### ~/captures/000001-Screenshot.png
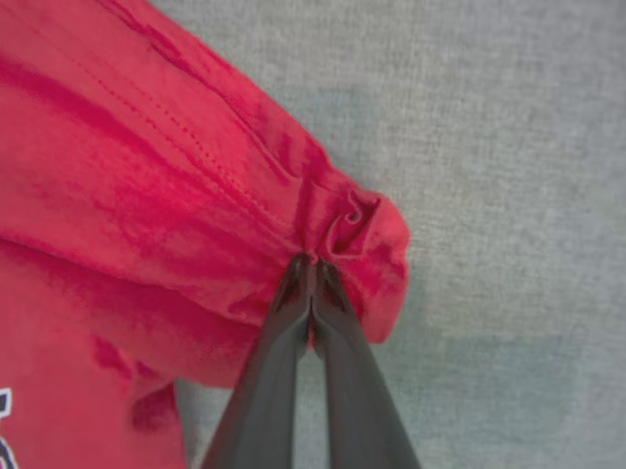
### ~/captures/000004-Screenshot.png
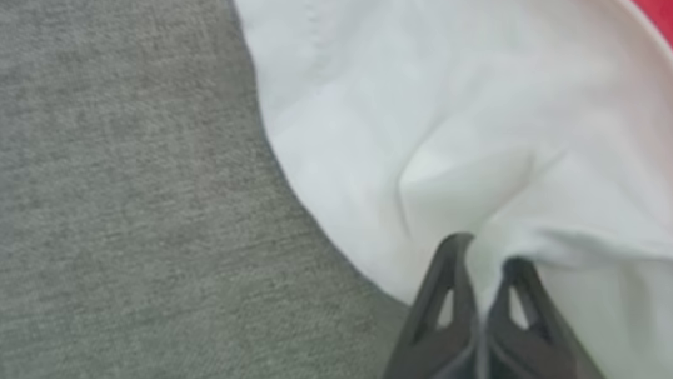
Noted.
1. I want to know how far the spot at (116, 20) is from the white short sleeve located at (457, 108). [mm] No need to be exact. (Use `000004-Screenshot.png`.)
70 mm
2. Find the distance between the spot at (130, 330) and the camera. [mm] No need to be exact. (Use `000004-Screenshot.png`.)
Estimated at 126 mm.
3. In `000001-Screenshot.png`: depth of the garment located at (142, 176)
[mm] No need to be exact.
It's roughly 94 mm from the lens.
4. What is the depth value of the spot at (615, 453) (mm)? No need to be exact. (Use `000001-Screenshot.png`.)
Close to 124 mm.
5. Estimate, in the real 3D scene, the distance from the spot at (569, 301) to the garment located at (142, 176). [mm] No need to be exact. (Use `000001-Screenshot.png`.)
141 mm
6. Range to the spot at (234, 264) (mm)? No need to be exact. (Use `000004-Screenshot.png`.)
Maybe 128 mm.
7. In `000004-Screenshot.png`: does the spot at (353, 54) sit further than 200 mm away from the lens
no
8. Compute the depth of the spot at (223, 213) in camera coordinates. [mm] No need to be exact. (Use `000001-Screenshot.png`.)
I'd estimate 96 mm.
